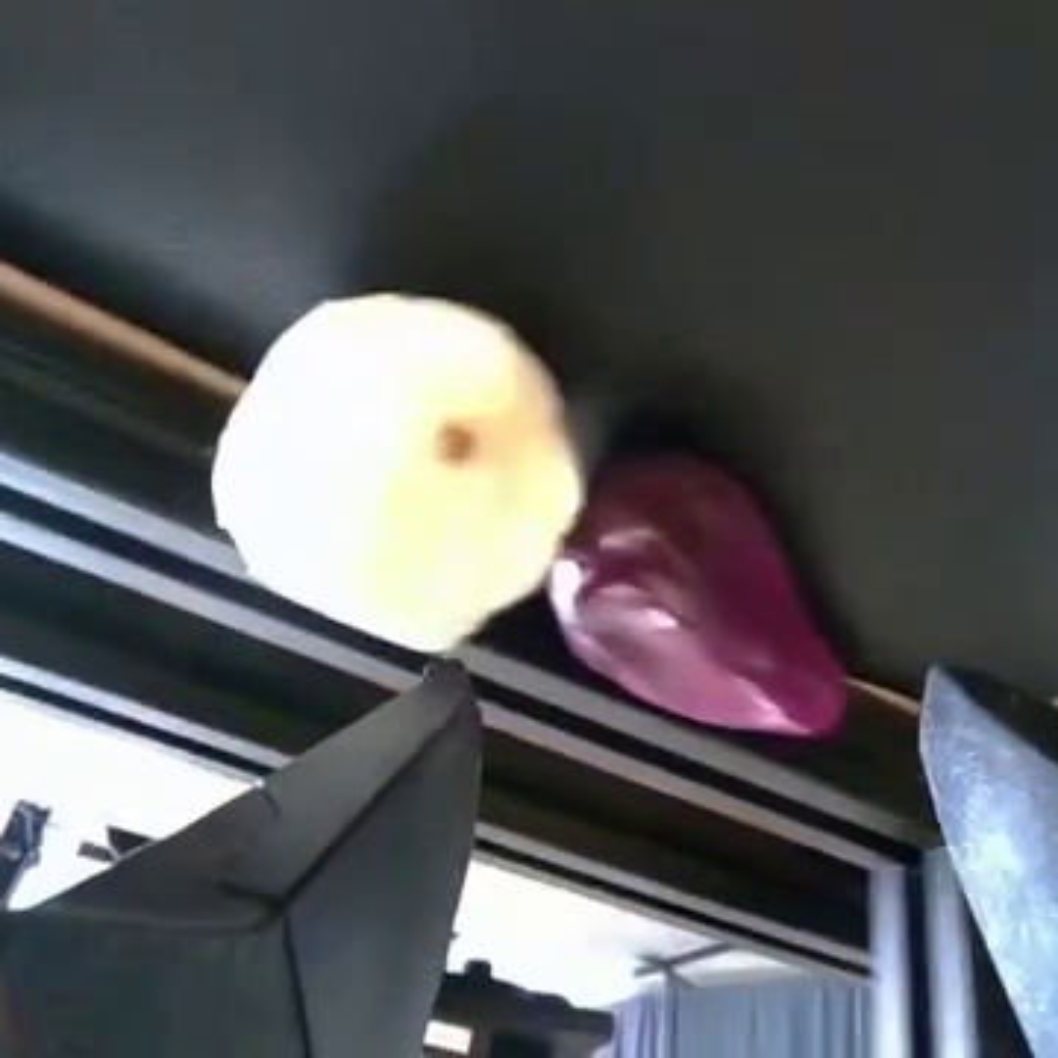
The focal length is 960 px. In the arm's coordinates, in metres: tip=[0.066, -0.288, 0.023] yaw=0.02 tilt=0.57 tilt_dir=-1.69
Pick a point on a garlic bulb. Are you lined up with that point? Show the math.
Garlic bulb: pixel (395, 465)
Going straight down, the gripper lands at: (714, 533)
Offset right in the picture ≈ -0.036 m
Offset up in the picture ≈ 0.023 m
Picture right, in the arm's axes = (cos(yaw), sin(yaw)) = (cos(0.02), sin(0.02)) = (1.000, 0.020)
Picture up, in the arm's axes = (-sin(yaw), cos(yaw)) = (-0.020, 1.000)
Move = offset right × picture right + offset up × picture up = -0.036 × (1.000, 0.020) + 0.023 × (-0.020, 1.000) = (-0.036, 0.022) m
Goal = tip + move = (0.066, -0.288) + (-0.036, 0.022) = (0.030, -0.266) m
Distance to move = √((-0.036)² + 0.022²) = 0.042 m
Lined up (within 0.02 m)? 0.042 ≥ 0.02, so no
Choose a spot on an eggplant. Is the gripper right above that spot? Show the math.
Eggplant: pixel (697, 601)
Going straight down, the gripper lands at: (714, 533)
Offset right in the picture ≈ -0.001 m
Offset up in the picture ≈ -0.006 m
Picture right, in the arm's axes = (cos(yaw), sin(yaw)) = (cos(0.02), sin(0.02)) = (1.000, 0.020)
Picture up, in the arm's axes = (-sin(yaw), cos(yaw)) = (-0.020, 1.000)
Move = offset right × picture right + offset up × picture up = -0.001 × (1.000, 0.020) + (-0.006) × (-0.020, 1.000) = (-0.001, -0.006) m
Goal = tip + move = (0.066, -0.288) + (-0.001, -0.006) = (0.065, -0.294) m
Distance to move = √((-0.001)² + (-0.006)²) = 0.006 m
Lined up (within 0.02 m)? 0.006 < 0.02, so yes
